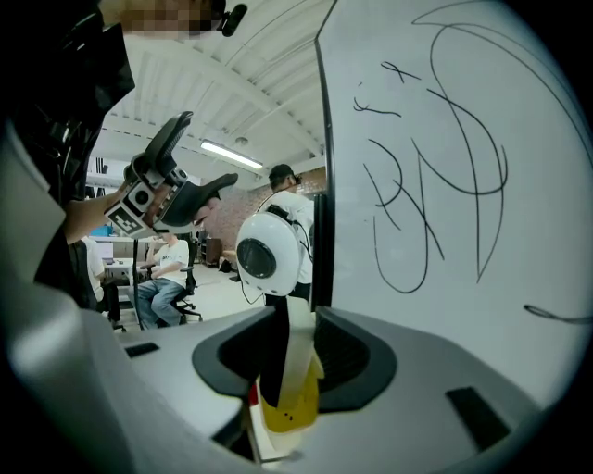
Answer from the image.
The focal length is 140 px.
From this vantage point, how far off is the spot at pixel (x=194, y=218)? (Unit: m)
0.16 m from the camera.
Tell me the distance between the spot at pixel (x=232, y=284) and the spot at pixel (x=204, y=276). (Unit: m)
I'd say 0.95 m.
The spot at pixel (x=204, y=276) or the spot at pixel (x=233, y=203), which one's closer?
The nearer one is the spot at pixel (x=204, y=276).
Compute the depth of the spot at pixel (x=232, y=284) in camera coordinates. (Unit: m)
About 2.75 m.
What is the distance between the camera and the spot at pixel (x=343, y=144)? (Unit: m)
0.15 m from the camera.
